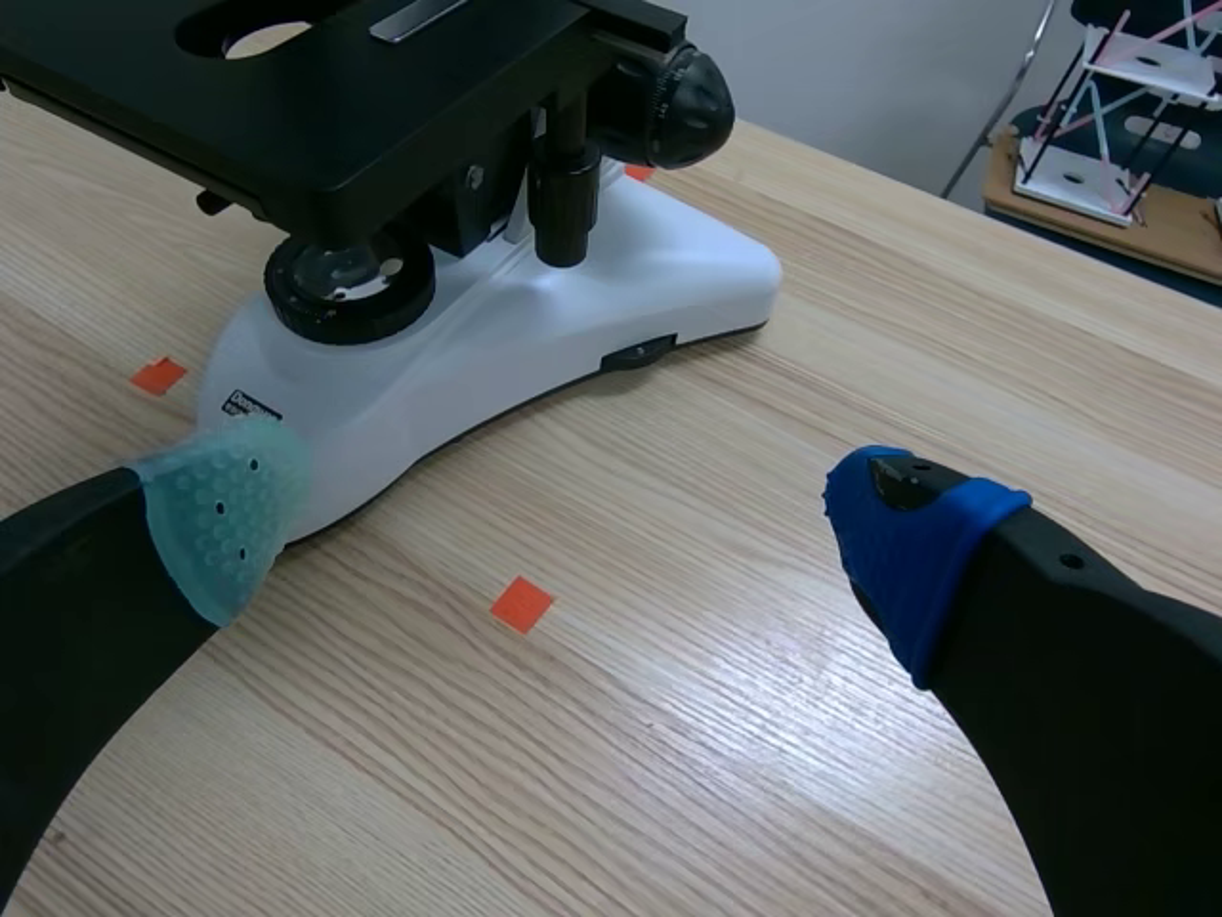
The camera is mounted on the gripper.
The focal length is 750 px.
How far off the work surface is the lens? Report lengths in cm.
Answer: 29.1
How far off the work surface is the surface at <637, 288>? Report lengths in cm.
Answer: 5.0
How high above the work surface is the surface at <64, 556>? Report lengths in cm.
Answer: 21.4
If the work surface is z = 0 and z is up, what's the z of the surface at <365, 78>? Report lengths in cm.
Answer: 18.5
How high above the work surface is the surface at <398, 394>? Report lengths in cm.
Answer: 6.1
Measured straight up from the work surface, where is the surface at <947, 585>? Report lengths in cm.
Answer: 20.9
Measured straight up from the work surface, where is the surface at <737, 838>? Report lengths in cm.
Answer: 0.0
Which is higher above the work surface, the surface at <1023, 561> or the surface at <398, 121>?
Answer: surface at <1023, 561>
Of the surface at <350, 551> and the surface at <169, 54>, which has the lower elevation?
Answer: surface at <350, 551>
